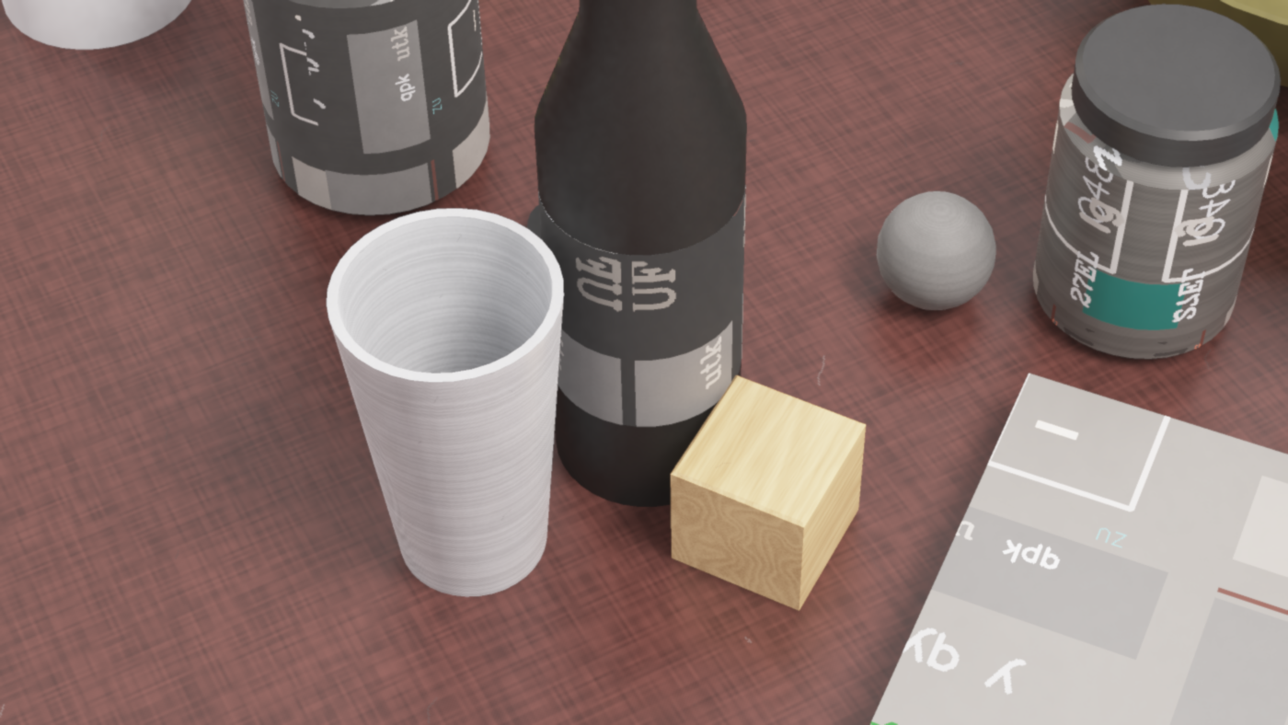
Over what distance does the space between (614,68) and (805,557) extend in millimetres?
165

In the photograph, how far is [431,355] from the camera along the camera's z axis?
712 millimetres

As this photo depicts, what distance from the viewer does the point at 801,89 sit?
0.876 meters

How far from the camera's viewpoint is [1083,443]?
28.91 inches

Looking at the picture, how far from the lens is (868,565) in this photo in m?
0.732

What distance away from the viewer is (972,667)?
68.0 cm

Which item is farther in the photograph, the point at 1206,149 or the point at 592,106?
the point at 1206,149

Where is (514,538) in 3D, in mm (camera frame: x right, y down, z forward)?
(-39, 53, 709)

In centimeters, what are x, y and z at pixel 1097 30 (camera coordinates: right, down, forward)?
(14.2, -10.4, 73.8)

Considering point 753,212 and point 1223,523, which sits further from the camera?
point 753,212

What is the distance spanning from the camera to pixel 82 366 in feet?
2.596

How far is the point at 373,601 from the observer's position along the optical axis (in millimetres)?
726

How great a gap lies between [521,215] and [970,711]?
0.859 ft

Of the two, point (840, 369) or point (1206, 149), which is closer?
point (1206, 149)

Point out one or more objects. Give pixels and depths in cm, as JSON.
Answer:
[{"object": "ball", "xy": [936, 250], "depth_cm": 77.3}, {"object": "block", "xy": [766, 491], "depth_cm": 69.6}]

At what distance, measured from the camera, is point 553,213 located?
66.8 centimetres

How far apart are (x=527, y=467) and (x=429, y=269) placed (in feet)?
0.213

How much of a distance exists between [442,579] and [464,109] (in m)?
0.181
